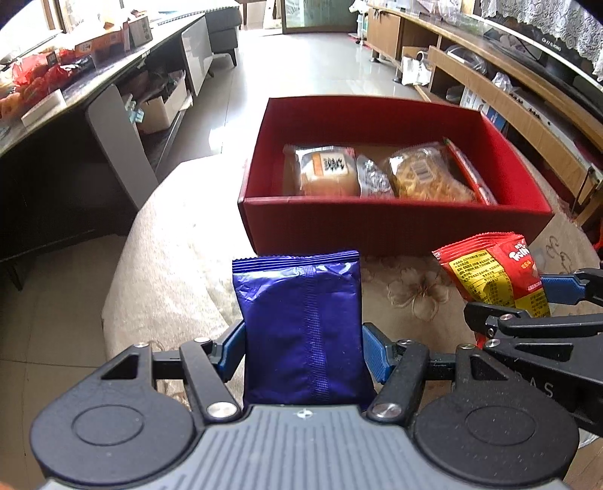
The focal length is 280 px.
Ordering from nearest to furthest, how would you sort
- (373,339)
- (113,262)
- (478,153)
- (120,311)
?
1. (373,339)
2. (120,311)
3. (478,153)
4. (113,262)

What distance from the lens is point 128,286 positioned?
0.743 feet

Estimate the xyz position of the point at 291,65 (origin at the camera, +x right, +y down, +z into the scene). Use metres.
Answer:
(-0.070, -1.047, 1.223)

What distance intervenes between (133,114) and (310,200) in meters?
0.542

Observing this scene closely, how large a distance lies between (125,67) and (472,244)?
1.851ft

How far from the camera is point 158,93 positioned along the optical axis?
62.2 centimetres

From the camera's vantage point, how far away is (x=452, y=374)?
3.35 inches

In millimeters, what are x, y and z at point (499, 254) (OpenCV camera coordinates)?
(120, -5, 143)

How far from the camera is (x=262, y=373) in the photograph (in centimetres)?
13.1

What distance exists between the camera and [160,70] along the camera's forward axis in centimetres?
64.0

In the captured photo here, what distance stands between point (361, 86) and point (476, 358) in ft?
4.108

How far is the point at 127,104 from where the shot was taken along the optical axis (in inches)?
17.32

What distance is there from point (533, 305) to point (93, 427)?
0.674 feet

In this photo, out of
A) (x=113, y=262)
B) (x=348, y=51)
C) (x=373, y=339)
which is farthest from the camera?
(x=348, y=51)

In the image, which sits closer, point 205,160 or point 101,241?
point 205,160

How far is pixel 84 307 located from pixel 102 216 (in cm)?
22.4

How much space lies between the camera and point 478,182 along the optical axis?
0.231 meters

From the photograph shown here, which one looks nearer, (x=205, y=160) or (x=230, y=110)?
(x=205, y=160)

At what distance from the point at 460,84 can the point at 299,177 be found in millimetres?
864

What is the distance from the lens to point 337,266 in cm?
15.1

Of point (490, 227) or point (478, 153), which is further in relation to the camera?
point (478, 153)

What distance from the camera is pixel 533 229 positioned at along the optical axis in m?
0.192

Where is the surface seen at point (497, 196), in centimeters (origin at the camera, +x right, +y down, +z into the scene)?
(21.8, -7.5, 25.8)
